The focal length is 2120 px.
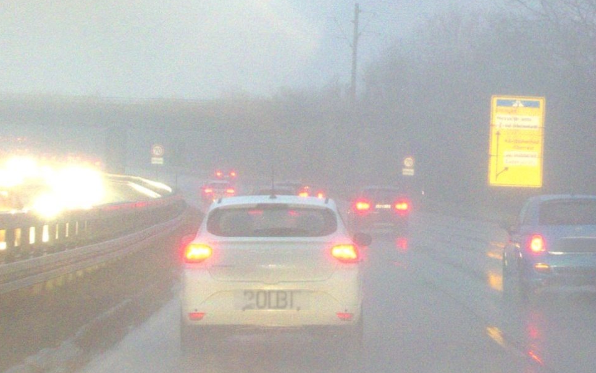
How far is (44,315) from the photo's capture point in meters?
23.9

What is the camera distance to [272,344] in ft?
61.2

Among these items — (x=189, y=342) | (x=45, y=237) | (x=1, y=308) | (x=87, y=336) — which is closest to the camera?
(x=189, y=342)

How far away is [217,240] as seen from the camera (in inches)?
738

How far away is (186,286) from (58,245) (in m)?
9.55

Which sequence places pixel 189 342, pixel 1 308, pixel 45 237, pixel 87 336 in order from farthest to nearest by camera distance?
pixel 45 237 → pixel 1 308 → pixel 87 336 → pixel 189 342

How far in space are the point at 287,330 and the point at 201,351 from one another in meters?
0.79

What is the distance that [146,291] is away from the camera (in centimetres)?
1861

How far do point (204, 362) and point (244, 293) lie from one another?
699 millimetres

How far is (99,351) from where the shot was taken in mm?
18572

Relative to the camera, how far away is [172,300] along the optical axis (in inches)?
735

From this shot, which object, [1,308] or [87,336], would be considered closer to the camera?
[87,336]

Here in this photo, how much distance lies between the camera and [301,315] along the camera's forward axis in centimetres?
1854

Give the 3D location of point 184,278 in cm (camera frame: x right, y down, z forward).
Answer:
(-100, 81, 1864)

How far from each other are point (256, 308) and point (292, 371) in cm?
63

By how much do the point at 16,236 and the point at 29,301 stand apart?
171 cm

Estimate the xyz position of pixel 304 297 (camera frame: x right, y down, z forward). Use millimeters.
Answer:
(58, 969, 18582)

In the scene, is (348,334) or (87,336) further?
(87,336)

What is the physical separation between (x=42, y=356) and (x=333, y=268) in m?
2.65

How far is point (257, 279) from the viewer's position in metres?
18.6

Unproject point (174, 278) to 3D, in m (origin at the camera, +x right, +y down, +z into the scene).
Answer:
(-1.08, 0.80, 18.62)

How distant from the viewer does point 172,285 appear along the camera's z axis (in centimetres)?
1865
